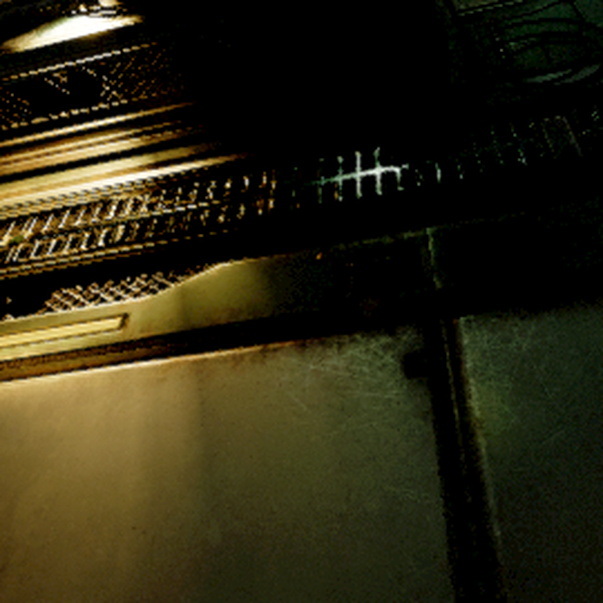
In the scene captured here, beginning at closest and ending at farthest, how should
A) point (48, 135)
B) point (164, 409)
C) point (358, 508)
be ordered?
point (358, 508)
point (164, 409)
point (48, 135)

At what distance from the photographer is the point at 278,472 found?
6.63 feet

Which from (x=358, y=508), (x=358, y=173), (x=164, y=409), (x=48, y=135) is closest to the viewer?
(x=358, y=508)

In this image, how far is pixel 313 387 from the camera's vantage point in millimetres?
2200

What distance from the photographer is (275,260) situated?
8.56 feet

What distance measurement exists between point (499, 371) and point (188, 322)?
1.06 m

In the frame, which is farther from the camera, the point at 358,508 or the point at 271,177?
the point at 271,177

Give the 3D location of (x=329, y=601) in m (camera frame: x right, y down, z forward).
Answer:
(0.07, 0.70, 1.73)

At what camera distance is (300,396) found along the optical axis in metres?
2.19

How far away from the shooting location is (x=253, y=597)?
1791 millimetres

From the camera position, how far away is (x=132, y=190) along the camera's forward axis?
3.24m

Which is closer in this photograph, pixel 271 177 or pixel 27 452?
pixel 27 452

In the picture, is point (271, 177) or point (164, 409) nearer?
point (164, 409)

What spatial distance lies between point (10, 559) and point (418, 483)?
3.78 ft

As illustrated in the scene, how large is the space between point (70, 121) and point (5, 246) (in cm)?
87

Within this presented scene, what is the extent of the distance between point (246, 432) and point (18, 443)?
0.78 m

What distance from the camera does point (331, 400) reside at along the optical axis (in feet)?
7.04

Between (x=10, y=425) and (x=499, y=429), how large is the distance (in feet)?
5.17

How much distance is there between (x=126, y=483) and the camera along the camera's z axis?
83.9 inches

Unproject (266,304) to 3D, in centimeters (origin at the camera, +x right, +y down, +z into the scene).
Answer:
(-12, 0, 245)

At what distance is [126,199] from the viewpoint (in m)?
3.23

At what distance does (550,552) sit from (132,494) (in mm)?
1132

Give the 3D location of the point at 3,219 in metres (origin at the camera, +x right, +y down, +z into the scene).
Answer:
(-1.41, -0.39, 3.37)
